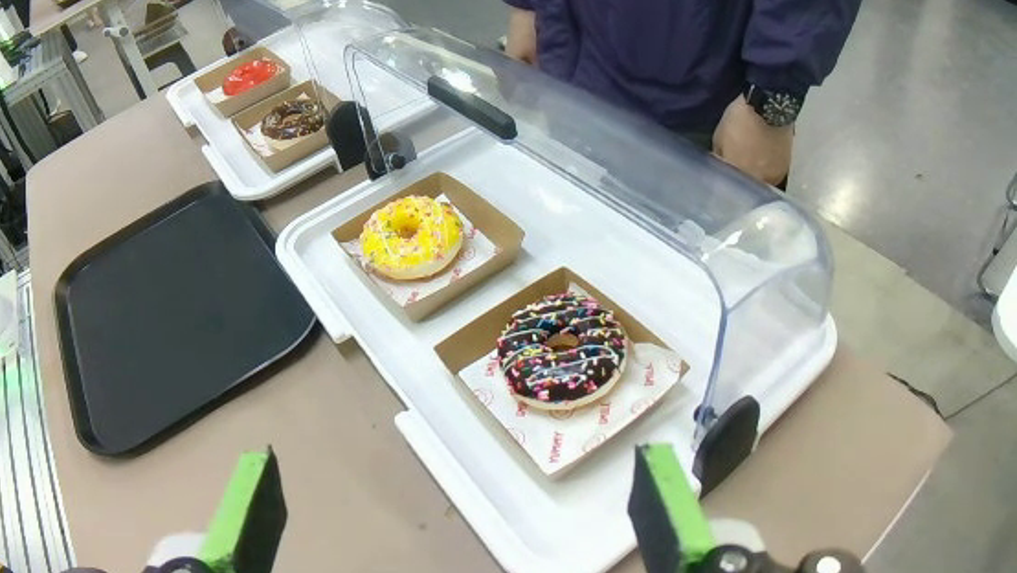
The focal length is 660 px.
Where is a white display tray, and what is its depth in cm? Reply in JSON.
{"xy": [553, 531], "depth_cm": 39.3}
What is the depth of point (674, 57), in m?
0.675
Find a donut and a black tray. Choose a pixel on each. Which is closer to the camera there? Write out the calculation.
Donut: at (562, 344), depth ~ 46.0 cm
Black tray: at (178, 307), depth ~ 64.8 cm
Compare the depths: 46.0 < 64.8
Closer: donut
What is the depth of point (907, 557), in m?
0.852
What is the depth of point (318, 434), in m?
0.499
